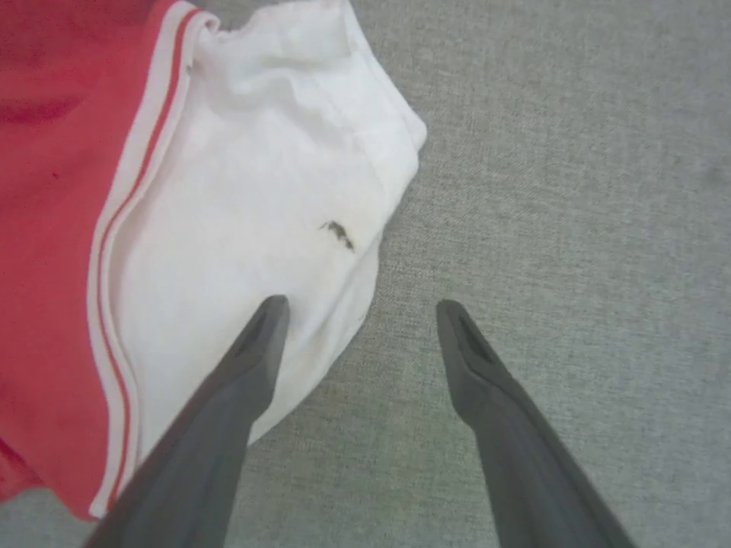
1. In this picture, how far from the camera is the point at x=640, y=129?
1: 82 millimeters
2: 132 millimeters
2
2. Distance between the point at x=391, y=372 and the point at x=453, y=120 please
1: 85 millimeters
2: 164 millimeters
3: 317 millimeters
1
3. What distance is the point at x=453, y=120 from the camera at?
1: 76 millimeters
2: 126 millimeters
2
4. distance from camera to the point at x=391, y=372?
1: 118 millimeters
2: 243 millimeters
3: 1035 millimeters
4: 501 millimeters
1
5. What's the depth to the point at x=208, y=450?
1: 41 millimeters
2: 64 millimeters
2
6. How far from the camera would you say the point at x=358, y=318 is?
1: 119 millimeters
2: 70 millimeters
1
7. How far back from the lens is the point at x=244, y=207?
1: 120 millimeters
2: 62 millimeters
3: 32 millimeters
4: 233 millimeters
1
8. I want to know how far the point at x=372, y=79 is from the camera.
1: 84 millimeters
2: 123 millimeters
2
